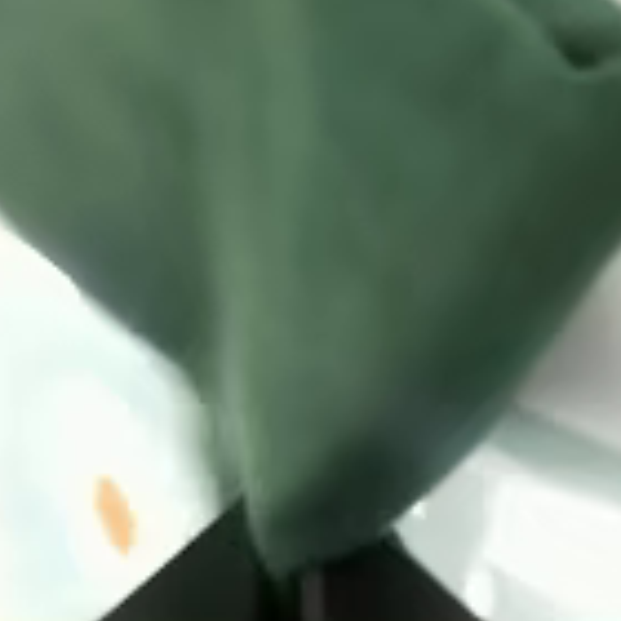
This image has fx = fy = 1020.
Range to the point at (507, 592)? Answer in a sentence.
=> From the lens, the point at (507, 592) is about 0.255 m away.
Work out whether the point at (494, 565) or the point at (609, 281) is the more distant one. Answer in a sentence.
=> Of the pair the point at (494, 565) and the point at (609, 281), the one farther out is the point at (494, 565).
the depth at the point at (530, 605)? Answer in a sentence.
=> The estimated depth of the point at (530, 605) from the camera is 0.250 m.
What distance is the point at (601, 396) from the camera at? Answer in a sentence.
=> The point at (601, 396) appears at a camera distance of 0.219 m.
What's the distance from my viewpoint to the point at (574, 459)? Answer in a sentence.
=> In this image, the depth of the point at (574, 459) is roughly 0.229 m.
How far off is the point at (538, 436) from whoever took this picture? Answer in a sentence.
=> From the look of it, the point at (538, 436) is 0.235 m from the camera.
